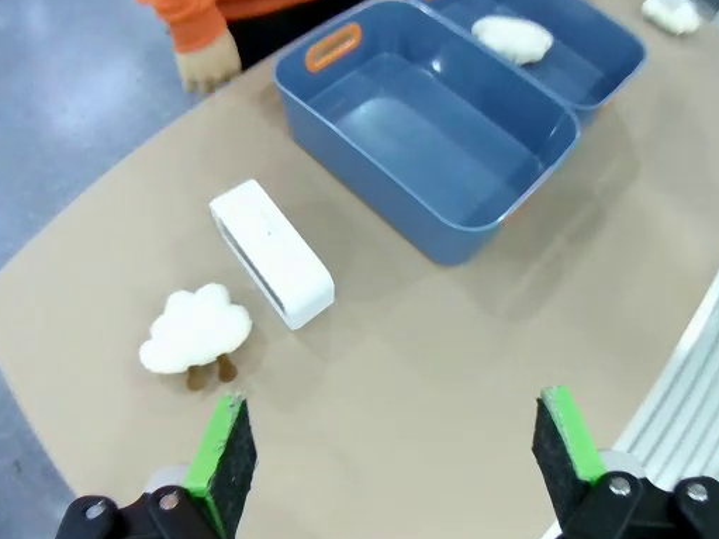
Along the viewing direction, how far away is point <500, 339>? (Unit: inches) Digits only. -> 18.9
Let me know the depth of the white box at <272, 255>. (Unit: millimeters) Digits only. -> 432
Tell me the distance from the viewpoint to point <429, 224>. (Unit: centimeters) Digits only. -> 44.8
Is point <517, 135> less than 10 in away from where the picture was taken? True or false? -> False
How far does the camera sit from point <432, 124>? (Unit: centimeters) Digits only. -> 56.8
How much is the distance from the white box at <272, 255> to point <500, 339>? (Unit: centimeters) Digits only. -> 23.1
